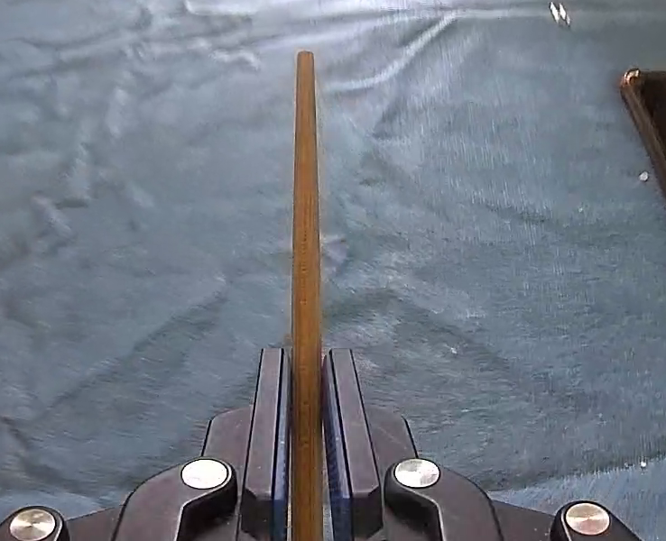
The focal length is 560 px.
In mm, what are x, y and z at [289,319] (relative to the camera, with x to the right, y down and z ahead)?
(-17, 20, 222)

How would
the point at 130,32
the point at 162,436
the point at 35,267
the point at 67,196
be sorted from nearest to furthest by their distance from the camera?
the point at 162,436 < the point at 35,267 < the point at 67,196 < the point at 130,32

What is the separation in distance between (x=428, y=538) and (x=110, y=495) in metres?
0.158

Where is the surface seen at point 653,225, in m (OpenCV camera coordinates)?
(0.147, -0.017, 0.222)

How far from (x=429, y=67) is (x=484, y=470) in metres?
0.220

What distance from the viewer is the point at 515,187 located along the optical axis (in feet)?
0.799

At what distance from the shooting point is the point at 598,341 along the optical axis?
7.79 inches

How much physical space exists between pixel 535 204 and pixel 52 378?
0.227 m

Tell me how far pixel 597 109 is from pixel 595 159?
0.126ft

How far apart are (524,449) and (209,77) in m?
0.269

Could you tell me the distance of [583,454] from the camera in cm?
17.5

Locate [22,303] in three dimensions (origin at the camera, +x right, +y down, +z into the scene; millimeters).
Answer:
(-151, 19, 241)

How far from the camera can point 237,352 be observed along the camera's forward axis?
21.6cm

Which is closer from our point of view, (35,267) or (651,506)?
(651,506)

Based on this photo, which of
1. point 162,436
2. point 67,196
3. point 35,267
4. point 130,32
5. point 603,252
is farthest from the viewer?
point 130,32

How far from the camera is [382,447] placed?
0.089 metres

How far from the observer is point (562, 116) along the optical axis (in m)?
0.265

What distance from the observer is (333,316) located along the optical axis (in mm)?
220

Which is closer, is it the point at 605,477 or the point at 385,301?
the point at 605,477

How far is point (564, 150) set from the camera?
0.252 meters

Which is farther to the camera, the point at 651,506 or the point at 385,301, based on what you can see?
the point at 385,301

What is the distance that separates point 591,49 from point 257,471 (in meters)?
0.319

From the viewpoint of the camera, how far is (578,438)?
0.179 meters
